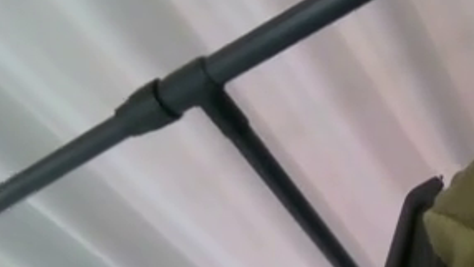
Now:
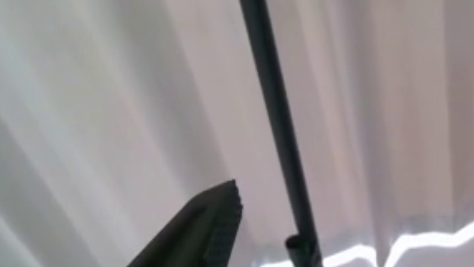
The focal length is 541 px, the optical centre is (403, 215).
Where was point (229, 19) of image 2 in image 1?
[321, 118]
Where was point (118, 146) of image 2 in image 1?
[266, 249]
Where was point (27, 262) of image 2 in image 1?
out of view
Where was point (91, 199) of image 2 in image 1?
out of view
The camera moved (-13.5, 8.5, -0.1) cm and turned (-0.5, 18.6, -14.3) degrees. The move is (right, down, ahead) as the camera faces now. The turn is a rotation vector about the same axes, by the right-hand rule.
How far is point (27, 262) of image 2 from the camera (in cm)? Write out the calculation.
Match in image 1: out of view, so can't triangulate
Depth ~ 125.5 cm
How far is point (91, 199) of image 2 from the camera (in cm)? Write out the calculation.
Match in image 1: out of view, so can't triangulate
Depth ~ 124.0 cm
